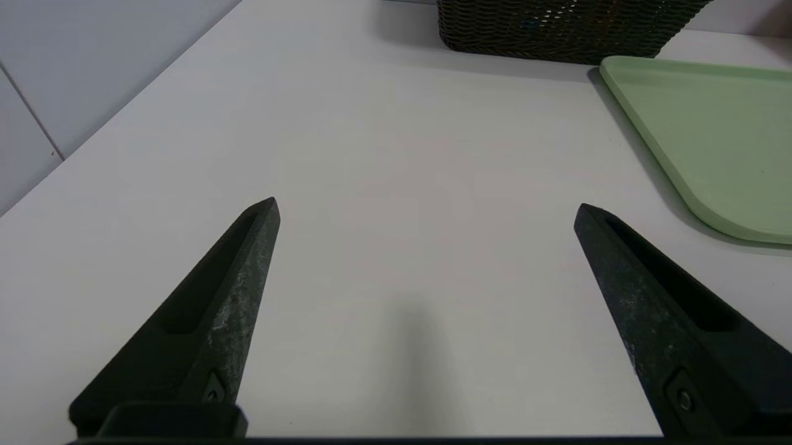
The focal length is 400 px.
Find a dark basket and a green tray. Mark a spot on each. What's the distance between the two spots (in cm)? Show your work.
Dark basket: at (578, 31), depth ~ 40.4 cm
Green tray: at (708, 110), depth ~ 37.6 cm
Difference in the image plane ~ 14.2 cm
Depth difference = 40.4 - 37.6 = 2.8 cm
Distance = sqrt(difference in the image plane**2 + depth difference**2) = sqrt(14.2**2 + 2.8**2) = 14.5 cm
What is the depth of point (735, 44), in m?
0.520
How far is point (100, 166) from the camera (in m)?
0.270
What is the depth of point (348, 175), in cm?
27.7
